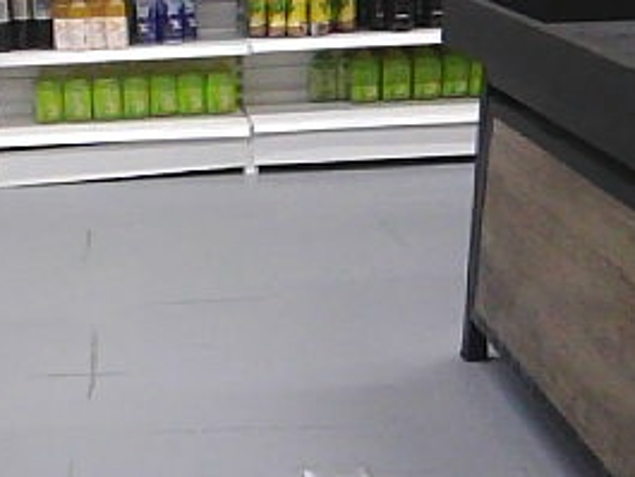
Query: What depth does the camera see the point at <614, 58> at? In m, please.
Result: Looks like 1.576 meters.
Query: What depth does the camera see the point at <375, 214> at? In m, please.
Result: Looks like 3.568 meters.
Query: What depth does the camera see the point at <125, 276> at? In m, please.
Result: Looks like 3.071 meters.
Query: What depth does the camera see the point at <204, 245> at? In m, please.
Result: Looks like 3.305 meters.
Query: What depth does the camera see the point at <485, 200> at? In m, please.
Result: Looks like 2.400 meters.
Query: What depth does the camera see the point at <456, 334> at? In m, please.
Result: Looks like 2.703 meters.
